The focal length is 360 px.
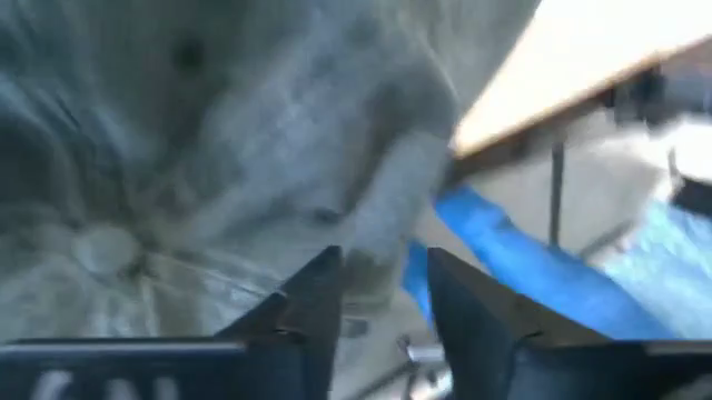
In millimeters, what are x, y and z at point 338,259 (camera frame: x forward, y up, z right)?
(98, -15, -5)

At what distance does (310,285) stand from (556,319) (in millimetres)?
48

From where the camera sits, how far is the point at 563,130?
233 millimetres

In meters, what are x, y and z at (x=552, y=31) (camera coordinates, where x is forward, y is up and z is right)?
(0.199, 0.096, 0.108)

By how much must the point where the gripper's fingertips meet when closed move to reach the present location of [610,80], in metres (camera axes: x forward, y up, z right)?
(0.124, 0.099, 0.155)

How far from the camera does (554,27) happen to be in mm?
199

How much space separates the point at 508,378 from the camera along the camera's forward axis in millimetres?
61

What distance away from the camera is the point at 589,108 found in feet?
0.77

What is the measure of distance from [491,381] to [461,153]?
0.517 feet

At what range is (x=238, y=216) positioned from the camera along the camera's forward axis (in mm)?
141

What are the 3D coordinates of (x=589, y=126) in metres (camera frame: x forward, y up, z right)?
(0.239, 0.051, 0.154)

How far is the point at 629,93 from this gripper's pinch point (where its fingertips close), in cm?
21.5

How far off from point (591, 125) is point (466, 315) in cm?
22.3

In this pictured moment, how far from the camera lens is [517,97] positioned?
209 mm

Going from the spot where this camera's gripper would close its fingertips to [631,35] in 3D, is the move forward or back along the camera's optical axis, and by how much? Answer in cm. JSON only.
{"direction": "forward", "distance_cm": 11.9}

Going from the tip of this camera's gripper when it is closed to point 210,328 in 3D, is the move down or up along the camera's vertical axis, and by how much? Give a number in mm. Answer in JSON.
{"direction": "down", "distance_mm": 33}

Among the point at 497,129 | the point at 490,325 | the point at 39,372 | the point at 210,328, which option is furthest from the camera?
the point at 497,129

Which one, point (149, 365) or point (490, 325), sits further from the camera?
point (490, 325)

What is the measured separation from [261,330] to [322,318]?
18 millimetres

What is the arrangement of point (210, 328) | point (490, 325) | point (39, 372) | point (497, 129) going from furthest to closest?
point (497, 129) > point (210, 328) > point (490, 325) > point (39, 372)

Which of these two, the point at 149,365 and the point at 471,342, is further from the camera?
the point at 471,342

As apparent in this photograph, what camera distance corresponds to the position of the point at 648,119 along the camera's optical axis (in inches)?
8.63

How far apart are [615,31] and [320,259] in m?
0.24

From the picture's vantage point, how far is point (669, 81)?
21.1 cm

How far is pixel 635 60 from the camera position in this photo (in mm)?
237

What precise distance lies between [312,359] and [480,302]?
34 mm

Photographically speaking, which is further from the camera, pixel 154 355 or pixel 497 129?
pixel 497 129
